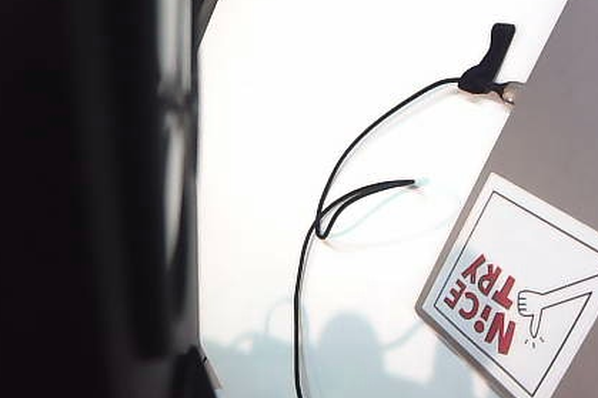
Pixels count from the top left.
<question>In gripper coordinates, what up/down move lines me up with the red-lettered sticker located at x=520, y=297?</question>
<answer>Down: 168 millimetres</answer>
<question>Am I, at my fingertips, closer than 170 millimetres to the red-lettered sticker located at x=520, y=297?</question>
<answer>No</answer>
